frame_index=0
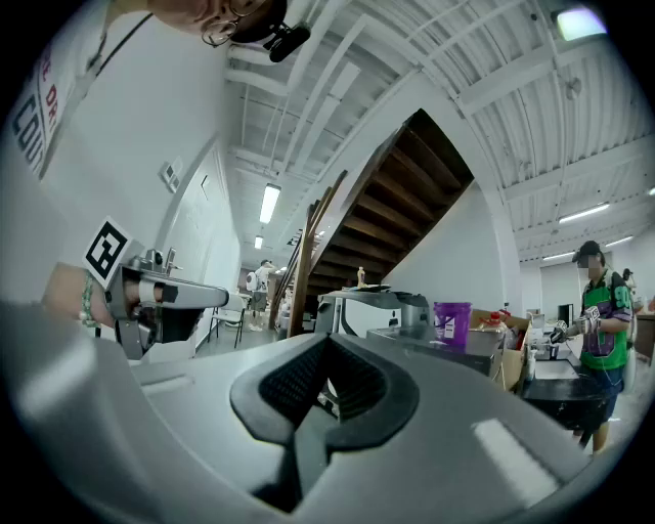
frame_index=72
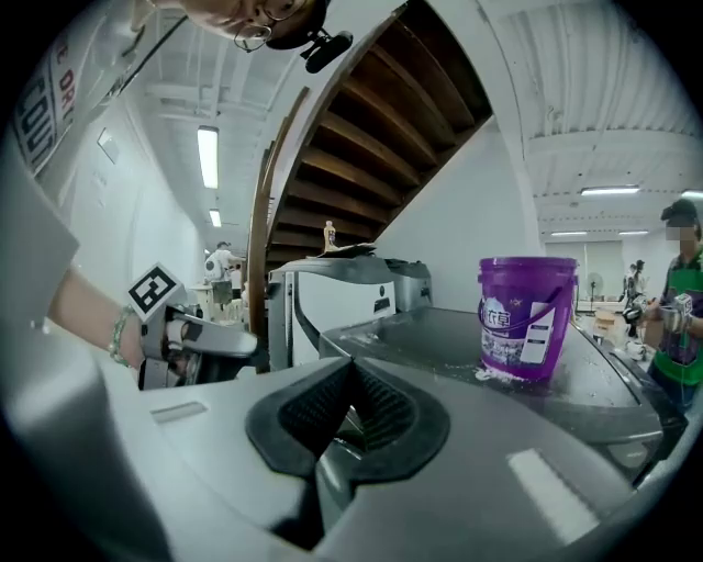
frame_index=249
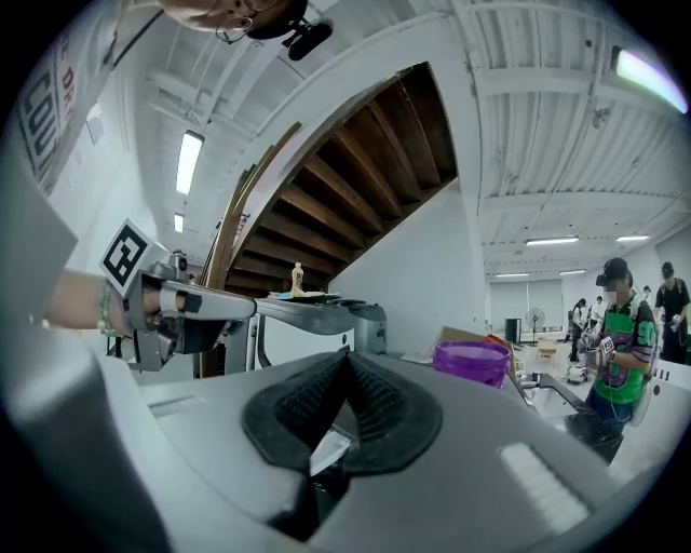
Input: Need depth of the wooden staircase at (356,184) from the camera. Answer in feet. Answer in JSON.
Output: {"value_ft": 4.3}
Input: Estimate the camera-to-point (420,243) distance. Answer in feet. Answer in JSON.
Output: {"value_ft": 5.2}
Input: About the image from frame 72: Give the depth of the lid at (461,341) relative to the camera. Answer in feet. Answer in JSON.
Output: {"value_ft": 1.0}
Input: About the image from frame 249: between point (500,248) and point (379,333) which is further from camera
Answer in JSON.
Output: {"value": "point (500,248)"}
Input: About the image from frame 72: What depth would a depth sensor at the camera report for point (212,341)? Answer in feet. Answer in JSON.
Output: {"value_ft": 0.4}
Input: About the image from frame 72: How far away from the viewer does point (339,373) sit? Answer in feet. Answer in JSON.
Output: {"value_ft": 0.3}
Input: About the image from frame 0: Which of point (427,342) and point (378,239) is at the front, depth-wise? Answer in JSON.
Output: {"value": "point (427,342)"}
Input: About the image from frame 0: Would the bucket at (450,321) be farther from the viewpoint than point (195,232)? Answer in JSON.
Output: {"value": false}
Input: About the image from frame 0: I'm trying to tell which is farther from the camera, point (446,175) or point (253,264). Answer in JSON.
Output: {"value": "point (253,264)"}
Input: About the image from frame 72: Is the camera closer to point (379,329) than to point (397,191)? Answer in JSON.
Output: {"value": true}
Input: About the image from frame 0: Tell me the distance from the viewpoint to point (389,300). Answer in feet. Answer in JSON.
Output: {"value_ft": 3.7}
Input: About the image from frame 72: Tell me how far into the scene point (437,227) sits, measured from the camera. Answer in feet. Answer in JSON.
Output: {"value_ft": 4.7}
